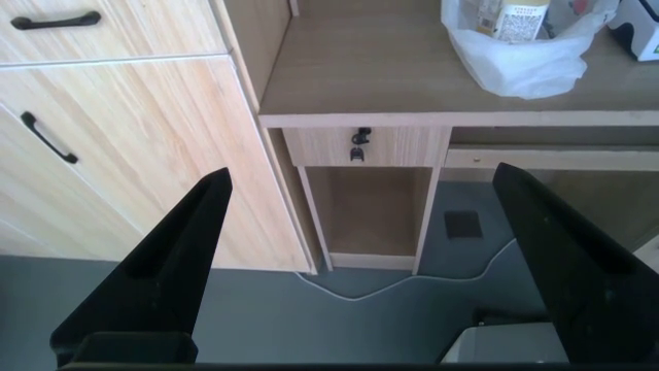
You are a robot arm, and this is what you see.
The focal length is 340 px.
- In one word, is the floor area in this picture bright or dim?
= Dim
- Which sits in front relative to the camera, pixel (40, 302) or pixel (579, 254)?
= pixel (579, 254)
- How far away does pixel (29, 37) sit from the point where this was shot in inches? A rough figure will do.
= 18
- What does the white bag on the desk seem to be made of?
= Thin plastic
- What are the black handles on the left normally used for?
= Pulling open drawers and doors
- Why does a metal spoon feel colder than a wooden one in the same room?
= Metal conducts heat away from your hand faster than wood does.
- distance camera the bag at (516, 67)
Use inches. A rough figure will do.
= 18
